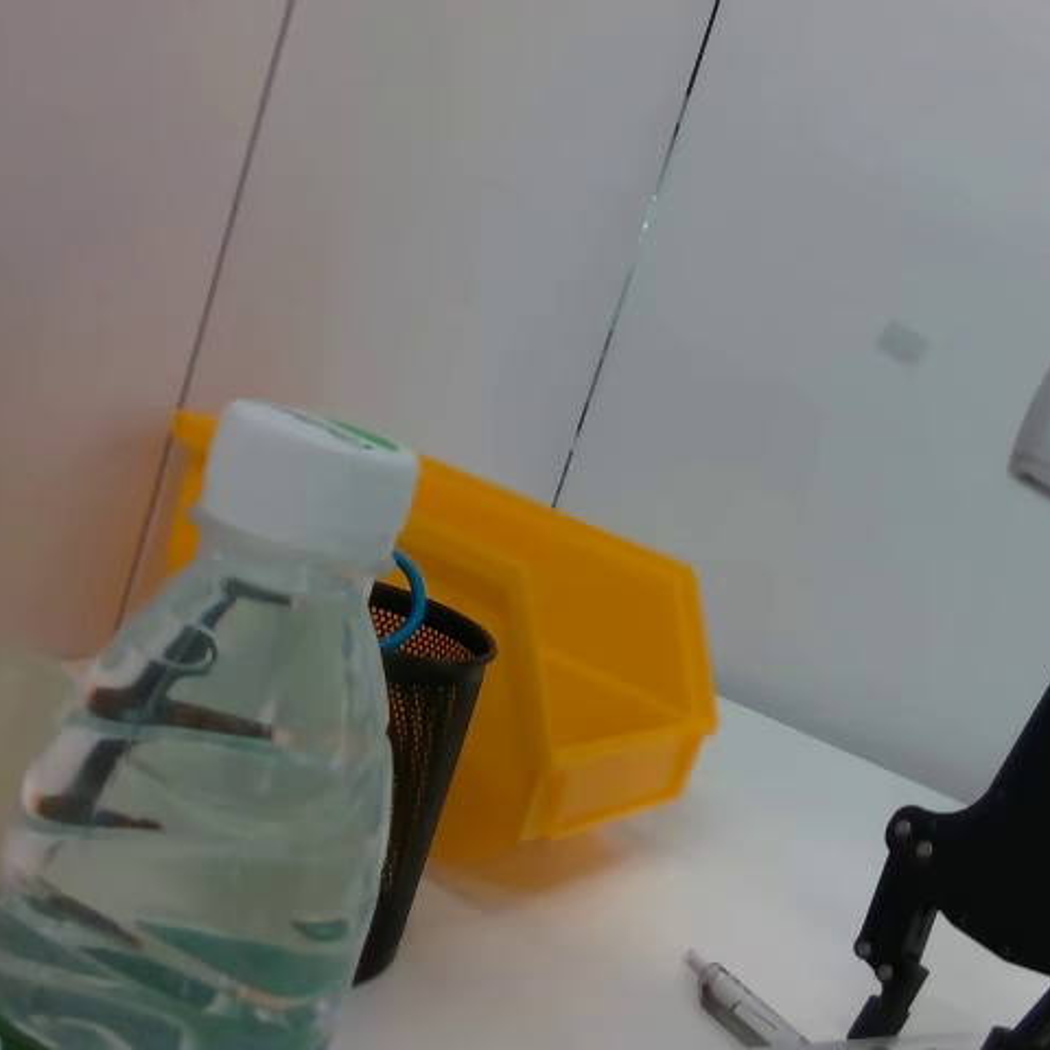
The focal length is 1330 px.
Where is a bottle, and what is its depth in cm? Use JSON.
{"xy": [208, 766], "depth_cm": 20.1}
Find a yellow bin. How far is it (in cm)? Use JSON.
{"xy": [580, 681], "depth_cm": 59.2}
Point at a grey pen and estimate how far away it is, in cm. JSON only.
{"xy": [736, 1005], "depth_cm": 44.8}
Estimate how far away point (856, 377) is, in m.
0.889
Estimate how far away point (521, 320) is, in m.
0.839
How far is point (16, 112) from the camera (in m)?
0.479
